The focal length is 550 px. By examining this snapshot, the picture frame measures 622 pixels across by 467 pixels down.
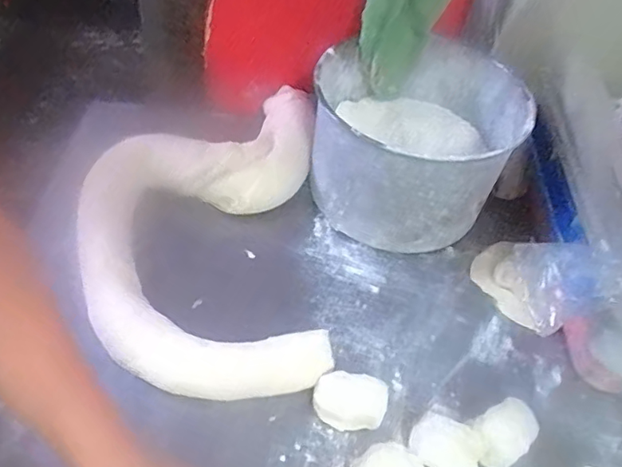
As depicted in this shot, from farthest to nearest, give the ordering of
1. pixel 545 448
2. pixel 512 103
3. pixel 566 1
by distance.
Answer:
pixel 566 1 > pixel 512 103 > pixel 545 448

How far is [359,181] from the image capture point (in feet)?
1.766

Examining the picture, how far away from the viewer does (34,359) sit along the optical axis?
1.032ft

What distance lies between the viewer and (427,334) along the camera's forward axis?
53.5 cm

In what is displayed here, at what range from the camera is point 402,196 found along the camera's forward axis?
0.527 meters

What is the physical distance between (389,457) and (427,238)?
22.7 cm

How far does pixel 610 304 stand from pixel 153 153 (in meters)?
0.453

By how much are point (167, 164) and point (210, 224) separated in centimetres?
8.0

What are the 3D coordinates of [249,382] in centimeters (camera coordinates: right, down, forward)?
(-5.3, 12.9, 46.9)

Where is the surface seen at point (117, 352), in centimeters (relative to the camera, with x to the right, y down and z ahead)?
(-16.8, 10.3, 47.0)

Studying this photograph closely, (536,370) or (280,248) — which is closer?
(536,370)

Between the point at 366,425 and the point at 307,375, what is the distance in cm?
6.4

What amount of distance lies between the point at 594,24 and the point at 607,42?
0.049 metres

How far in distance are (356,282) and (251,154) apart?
175 millimetres

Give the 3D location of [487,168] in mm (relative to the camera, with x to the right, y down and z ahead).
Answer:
(160, -58, 508)

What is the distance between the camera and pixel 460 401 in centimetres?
49.6

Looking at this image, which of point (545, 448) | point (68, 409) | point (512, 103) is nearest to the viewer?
point (68, 409)

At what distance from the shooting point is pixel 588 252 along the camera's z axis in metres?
0.418

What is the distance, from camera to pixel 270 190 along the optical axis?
1.912 ft

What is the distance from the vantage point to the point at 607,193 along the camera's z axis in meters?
0.449

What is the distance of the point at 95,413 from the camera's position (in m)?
0.326

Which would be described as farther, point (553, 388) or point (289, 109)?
point (289, 109)

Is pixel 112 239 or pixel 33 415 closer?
pixel 33 415
